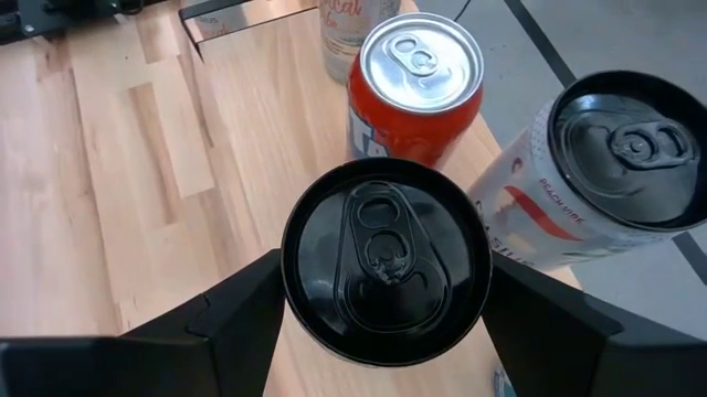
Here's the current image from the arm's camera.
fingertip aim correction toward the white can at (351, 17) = Left: 1.0 centimeters; up: 8.5 centimeters.
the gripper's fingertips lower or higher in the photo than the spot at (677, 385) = Higher.
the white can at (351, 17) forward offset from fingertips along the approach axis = 15.8 centimeters.
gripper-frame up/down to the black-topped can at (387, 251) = Up: 1.0 centimeters.
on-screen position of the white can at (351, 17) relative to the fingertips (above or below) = Above.
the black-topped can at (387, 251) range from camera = 9.4 centimeters.
